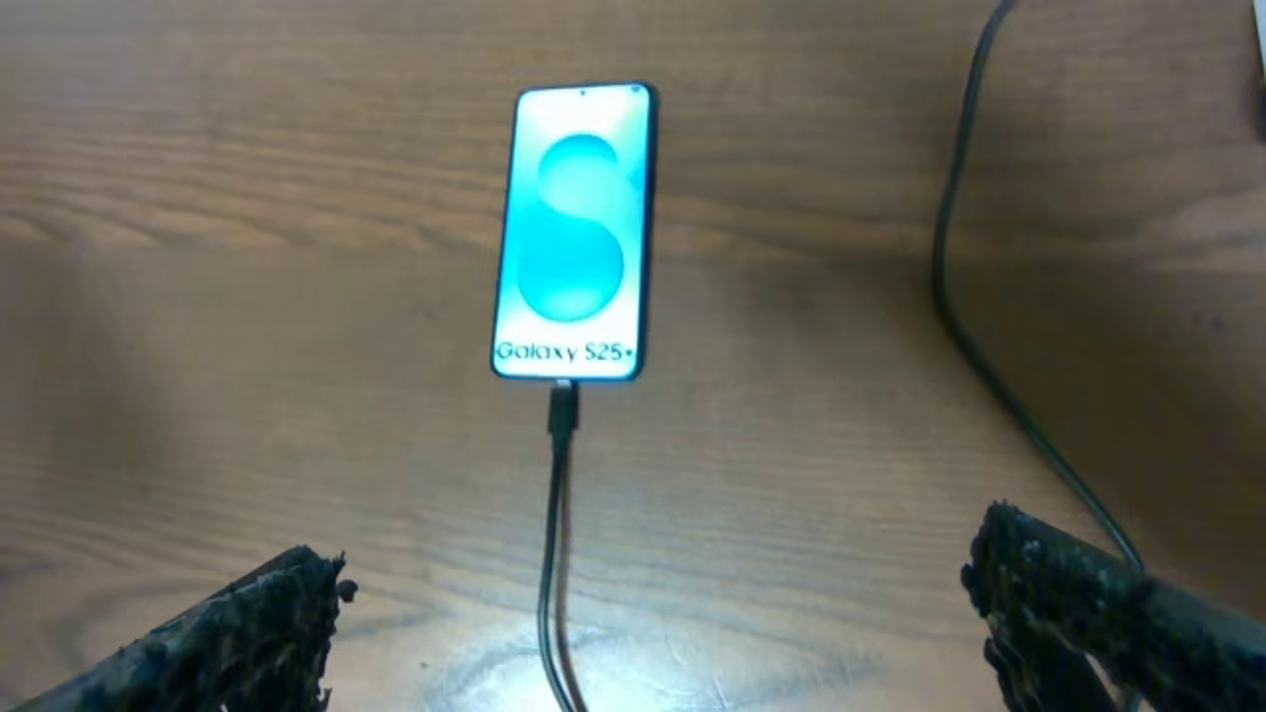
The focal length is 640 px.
**Looking at this photo, what's the depth of the phone?
[1] 0.317 metres
[2] 0.623 metres**
1

**Not the length, the width: how wide is the phone?
[1] 0.041 metres
[2] 0.075 metres
[3] 0.022 metres**
2

